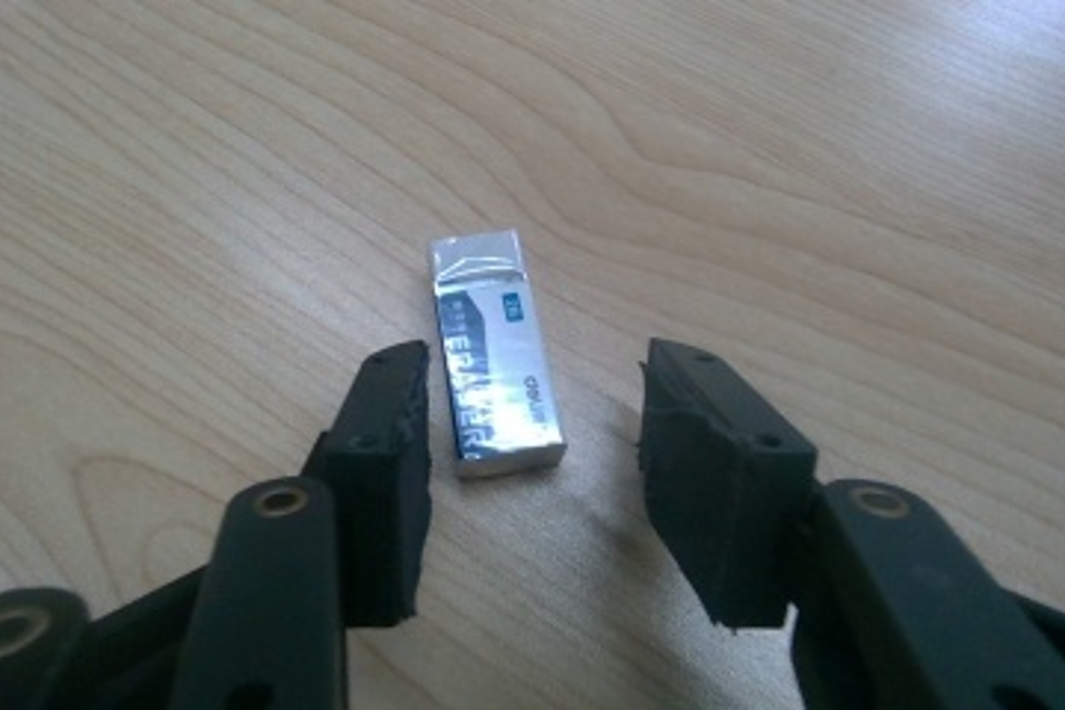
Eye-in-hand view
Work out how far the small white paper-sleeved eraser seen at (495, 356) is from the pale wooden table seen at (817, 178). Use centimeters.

The vector from the small white paper-sleeved eraser seen at (495, 356) to the pale wooden table seen at (817, 178) has a length of 9 centimeters.

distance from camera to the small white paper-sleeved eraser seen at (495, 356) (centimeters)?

From where the picture was taken, the small white paper-sleeved eraser seen at (495, 356) is about 11 centimeters away.

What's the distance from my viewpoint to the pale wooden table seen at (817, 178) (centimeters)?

Seen from the camera, the pale wooden table seen at (817, 178) lies at a depth of 14 centimeters.

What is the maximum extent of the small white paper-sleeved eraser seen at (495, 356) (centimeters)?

End to end, the small white paper-sleeved eraser seen at (495, 356) spans about 4 centimeters.

